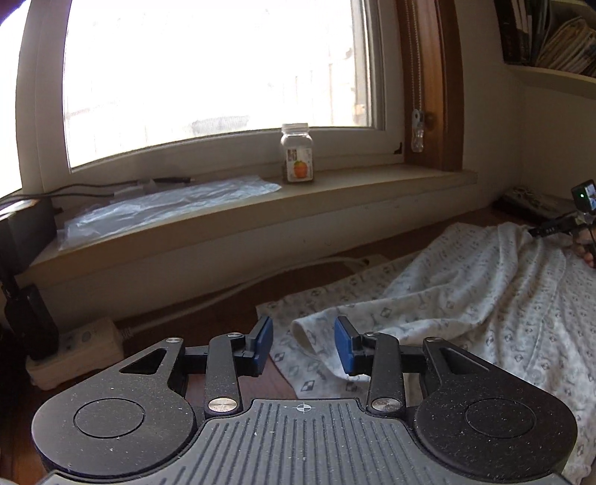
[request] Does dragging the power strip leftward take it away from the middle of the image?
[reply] yes
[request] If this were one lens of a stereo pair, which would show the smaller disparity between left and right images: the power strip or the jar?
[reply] the jar
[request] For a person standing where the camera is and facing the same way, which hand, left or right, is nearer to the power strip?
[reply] left
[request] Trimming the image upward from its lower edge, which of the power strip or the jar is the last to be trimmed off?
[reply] the jar
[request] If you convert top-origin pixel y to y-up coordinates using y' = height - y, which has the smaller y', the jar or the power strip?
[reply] the power strip
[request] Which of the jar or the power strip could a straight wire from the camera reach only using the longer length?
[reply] the jar
